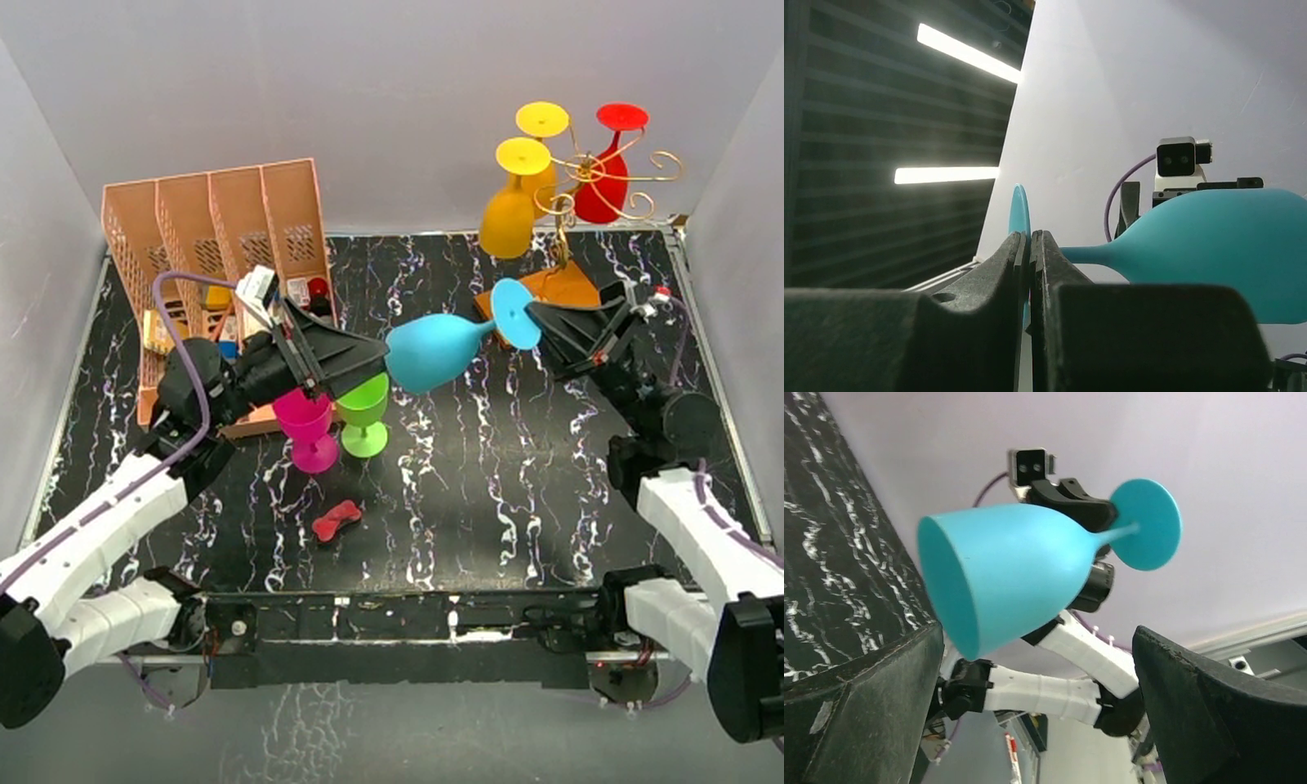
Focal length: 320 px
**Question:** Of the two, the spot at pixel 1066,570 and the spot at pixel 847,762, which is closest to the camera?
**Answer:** The spot at pixel 847,762.

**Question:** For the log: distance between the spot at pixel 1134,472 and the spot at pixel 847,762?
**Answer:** 27.4 inches.

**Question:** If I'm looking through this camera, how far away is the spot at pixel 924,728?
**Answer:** 21.8 inches.

